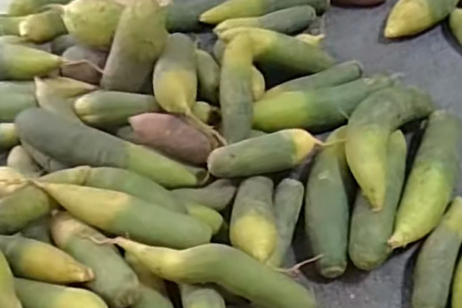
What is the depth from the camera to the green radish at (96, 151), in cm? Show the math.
Opposite edges: (16, 117), (195, 185)
Actual span across the line of sight ≈ 27.6 cm
Apparent span = √((195 − 16)² + (185 − 117)²) = 191 px
Focal length ≈ 580 px
Depth = focal length × actual span ÷ apparent span = 580 × 27.6 ÷ 191 = 83.8 cm
